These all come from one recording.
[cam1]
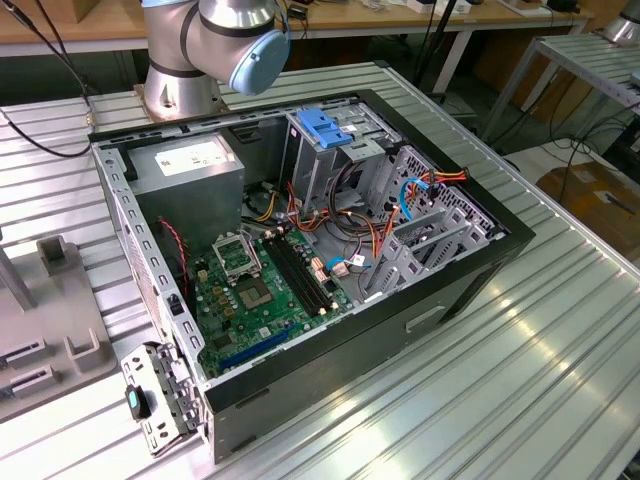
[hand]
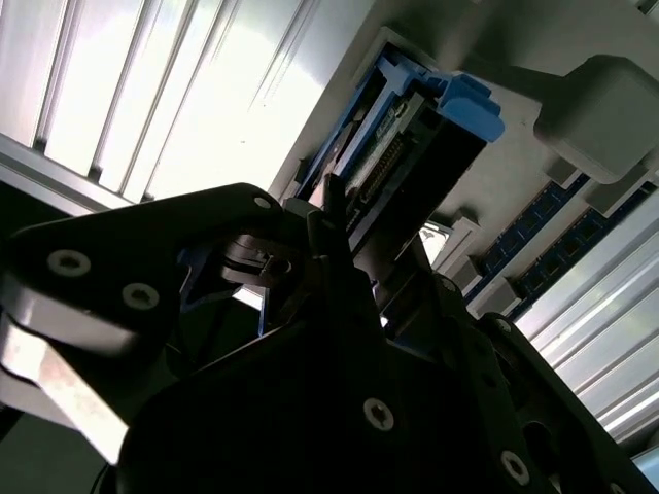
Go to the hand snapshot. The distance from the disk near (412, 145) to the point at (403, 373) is 6.7 cm.
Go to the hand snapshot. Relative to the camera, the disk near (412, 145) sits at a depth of 12.0 cm.
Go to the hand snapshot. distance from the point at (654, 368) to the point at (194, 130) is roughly 42.1 cm
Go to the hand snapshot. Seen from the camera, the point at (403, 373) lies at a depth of 8.4 cm.
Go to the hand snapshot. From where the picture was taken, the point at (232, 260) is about 11.3 cm away.
